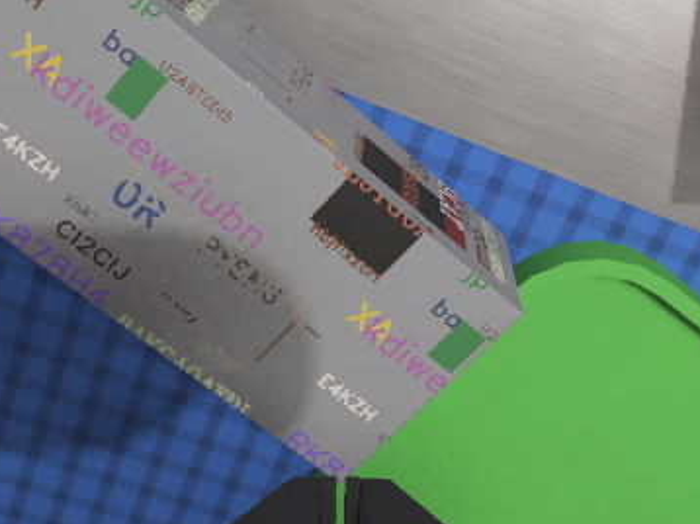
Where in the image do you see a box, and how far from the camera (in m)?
(200, 184), 0.219 m

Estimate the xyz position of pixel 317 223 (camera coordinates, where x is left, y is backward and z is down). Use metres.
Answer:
(0.007, -0.222, -0.009)

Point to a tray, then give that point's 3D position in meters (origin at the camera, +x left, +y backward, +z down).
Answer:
[652, 478], at (-0.091, -0.302, 0.065)

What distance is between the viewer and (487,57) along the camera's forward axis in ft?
0.824

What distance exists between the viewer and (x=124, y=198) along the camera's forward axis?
22.1cm

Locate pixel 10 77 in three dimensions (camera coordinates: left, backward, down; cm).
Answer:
(7.2, -21.0, -3.9)

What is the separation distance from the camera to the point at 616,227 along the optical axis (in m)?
0.271

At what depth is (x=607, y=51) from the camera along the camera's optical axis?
0.817 ft

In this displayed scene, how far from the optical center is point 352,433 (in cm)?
24.5

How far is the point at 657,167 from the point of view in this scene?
261 millimetres

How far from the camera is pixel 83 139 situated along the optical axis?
0.707ft

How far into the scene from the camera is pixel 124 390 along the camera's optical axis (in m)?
0.300
